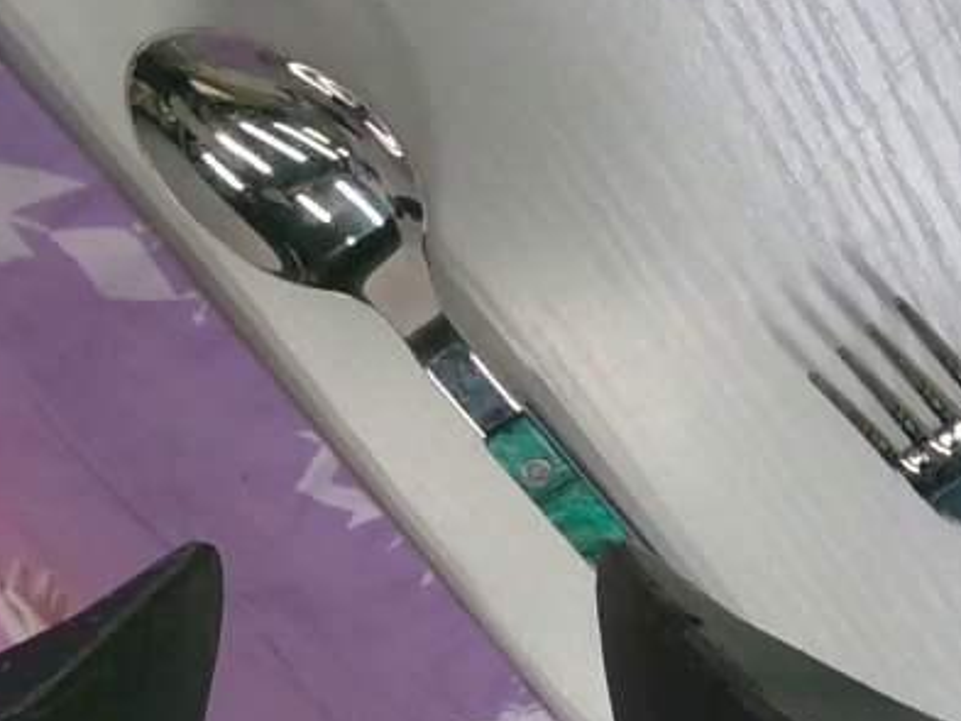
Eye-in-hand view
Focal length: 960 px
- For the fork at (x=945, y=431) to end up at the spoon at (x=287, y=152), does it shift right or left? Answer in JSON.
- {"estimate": "left"}
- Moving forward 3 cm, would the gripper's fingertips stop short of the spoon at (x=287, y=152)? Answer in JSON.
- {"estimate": true}
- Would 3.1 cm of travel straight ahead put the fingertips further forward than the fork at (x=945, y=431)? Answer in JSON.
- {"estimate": false}
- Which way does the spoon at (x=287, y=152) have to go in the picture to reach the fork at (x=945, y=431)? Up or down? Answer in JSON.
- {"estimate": "down"}
